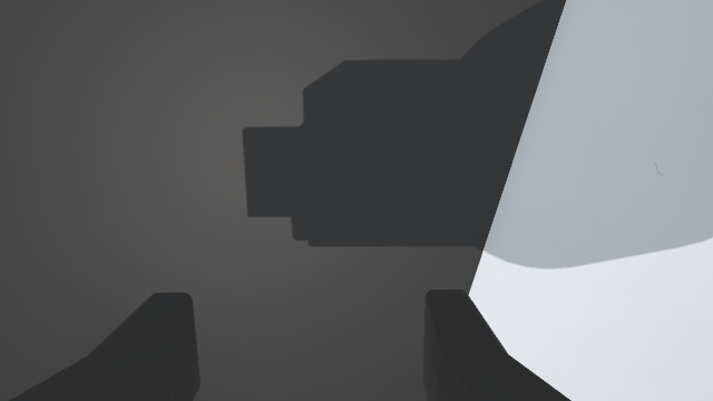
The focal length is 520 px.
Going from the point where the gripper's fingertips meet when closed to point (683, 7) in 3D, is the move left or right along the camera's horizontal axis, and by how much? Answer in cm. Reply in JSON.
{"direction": "right", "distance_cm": 11.1}

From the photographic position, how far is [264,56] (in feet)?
0.55

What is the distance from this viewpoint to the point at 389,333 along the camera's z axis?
19.1cm

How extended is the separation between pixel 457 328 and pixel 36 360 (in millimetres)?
179

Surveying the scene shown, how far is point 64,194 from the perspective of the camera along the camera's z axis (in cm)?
18.1

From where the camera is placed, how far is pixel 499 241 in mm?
183

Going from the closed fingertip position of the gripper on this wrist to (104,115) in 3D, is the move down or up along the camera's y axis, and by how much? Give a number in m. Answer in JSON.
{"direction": "up", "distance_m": 0.057}

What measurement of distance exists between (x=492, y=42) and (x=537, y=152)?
39 millimetres

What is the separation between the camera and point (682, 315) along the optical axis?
0.618 ft

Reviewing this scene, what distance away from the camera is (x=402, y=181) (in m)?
0.18

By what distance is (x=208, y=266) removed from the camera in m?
0.19

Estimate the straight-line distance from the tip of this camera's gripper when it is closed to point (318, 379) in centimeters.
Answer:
9.7

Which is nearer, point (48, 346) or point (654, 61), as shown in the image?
point (654, 61)

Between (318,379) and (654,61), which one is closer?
(654,61)

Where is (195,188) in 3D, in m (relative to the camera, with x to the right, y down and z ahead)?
(-0.055, -0.004, 0.180)

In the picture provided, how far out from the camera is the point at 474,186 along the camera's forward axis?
177 mm

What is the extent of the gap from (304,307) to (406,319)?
3.7 centimetres

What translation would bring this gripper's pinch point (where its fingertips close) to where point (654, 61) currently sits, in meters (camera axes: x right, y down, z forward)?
(0.105, -0.073, 0.060)

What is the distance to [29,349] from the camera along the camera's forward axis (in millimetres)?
197

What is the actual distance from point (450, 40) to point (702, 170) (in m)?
0.10

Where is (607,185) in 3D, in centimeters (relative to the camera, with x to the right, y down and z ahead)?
(8.5, -0.5, 17.8)

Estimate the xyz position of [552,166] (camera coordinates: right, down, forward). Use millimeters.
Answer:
(66, -11, 176)

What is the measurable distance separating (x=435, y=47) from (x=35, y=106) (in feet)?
0.44

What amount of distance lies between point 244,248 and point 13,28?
4.03 inches

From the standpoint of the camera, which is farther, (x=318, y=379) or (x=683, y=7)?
(x=318, y=379)
